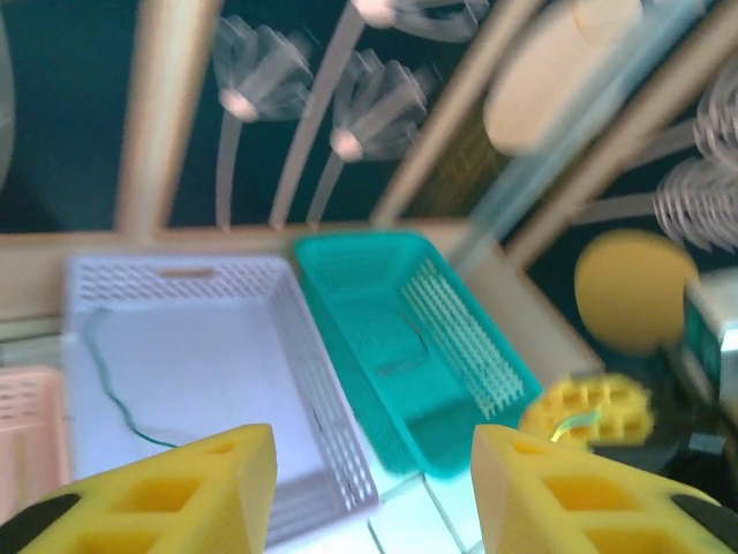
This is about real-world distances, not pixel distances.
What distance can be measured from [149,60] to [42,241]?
0.213 m

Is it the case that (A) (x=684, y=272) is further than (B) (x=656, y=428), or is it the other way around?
(A) (x=684, y=272)

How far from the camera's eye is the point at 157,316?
21.88 inches

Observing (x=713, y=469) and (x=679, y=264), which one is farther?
(x=679, y=264)

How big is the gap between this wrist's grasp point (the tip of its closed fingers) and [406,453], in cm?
42.7

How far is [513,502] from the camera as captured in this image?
0.070 meters

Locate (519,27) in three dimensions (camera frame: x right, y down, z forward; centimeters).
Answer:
(18.0, -29.8, 53.4)

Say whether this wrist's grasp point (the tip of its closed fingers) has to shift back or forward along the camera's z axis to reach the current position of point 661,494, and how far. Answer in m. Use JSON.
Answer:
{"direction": "back", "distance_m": 0.030}

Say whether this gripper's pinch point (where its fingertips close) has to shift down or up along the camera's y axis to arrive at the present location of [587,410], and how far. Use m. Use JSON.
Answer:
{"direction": "down", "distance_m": 0.035}

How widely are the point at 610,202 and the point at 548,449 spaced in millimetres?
735

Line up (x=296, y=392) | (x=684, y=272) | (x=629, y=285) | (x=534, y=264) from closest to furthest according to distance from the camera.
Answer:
(x=296, y=392) < (x=684, y=272) < (x=629, y=285) < (x=534, y=264)

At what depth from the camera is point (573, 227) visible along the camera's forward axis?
0.755m

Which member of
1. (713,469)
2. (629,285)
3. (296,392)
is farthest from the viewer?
(629,285)

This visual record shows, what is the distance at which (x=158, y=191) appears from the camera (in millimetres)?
464

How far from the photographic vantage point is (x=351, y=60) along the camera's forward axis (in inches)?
17.99

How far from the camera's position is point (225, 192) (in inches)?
20.05

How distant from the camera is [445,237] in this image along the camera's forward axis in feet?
2.818

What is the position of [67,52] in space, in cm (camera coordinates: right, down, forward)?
(-22.0, -16.6, 33.1)

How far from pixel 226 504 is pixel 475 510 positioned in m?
0.598

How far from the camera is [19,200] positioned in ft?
1.308

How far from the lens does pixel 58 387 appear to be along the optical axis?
385 millimetres

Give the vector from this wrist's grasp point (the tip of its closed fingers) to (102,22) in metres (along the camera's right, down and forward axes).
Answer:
(-0.193, -0.220, 0.233)

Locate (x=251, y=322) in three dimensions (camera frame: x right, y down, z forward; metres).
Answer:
(-0.155, 0.058, 0.615)

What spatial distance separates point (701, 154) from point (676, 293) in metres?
0.195

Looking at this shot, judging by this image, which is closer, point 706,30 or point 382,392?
point 382,392

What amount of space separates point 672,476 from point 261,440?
0.222 meters
